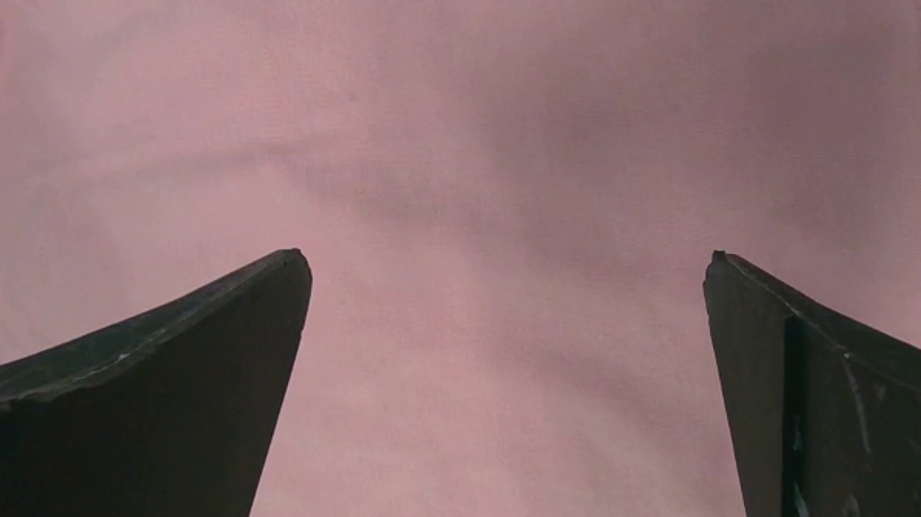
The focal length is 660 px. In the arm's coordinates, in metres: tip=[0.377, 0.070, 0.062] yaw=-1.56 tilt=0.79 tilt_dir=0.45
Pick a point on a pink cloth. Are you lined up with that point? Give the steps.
Pink cloth: pixel (496, 60)
Going straight down, the gripper lands at: (569, 223)
Gap right in the image ≈ -0.023 m
Gap up in the image ≈ 0.046 m
Image right, in the arm's axes = (cos(yaw), sin(yaw)) = (cos(-1.56), sin(-1.56)) = (0.011, -1.000)
Image up, in the arm's axes = (-sin(yaw), cos(yaw)) = (1.000, 0.011)
Move = gap right * image right + gap up * image up = -0.023 * (0.011, -1.000) + 0.046 * (1.000, 0.011) = (0.046, 0.024) m
New position = tip + move = (0.377, 0.070) + (0.046, 0.024) = (0.423, 0.094) m
Length of the move = sqrt(0.046^2 + 0.024^2) = 0.052 m
Lined up (within 0.02 m)? 0.052 >= 0.02, so no
